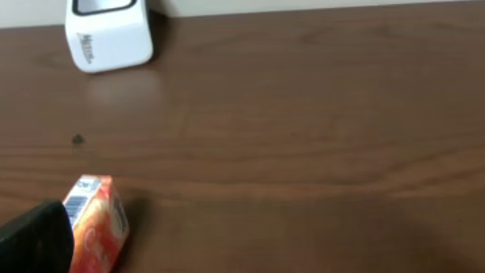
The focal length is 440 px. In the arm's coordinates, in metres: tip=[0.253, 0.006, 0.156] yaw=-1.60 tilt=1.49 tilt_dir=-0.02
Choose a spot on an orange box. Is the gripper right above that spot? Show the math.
Orange box: pixel (93, 204)
Spot straight below the gripper: below the image
Error right in the image: about -0.124 m
Error up in the image: about 0.119 m
Image right, in the arm's axes = (cos(yaw), sin(yaw)) = (cos(-1.60), sin(-1.60)) = (-0.029, -1.000)
Image up, in the arm's axes = (-sin(yaw), cos(yaw)) = (1.000, -0.029)
Move = error right * image right + error up * image up = -0.124 * (-0.029, -1.000) + 0.119 * (1.000, -0.029) = (0.123, 0.121) m
Target = tip + move = (0.253, 0.006) + (0.123, 0.121) = (0.376, 0.127) m
Distance to move = sqrt(0.123^2 + 0.121^2) = 0.173 m
Lined up (within 0.02 m)? 0.173 >= 0.02, so no
